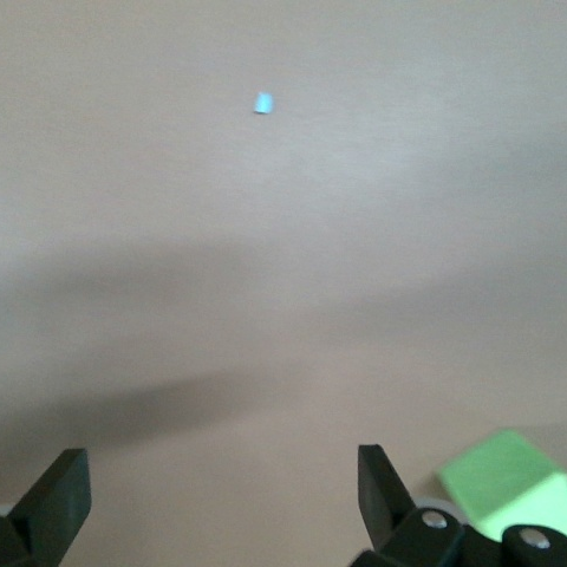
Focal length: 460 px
left or right of the gripper, the green block?
right

Teleop check: in the wrist view, should I jog up or down to line up with the green block, and how far in centimetres?
down: 8.4 centimeters

Forward gap along the approach axis between gripper tips and the green block in centimetres?
around 12.2 centimeters

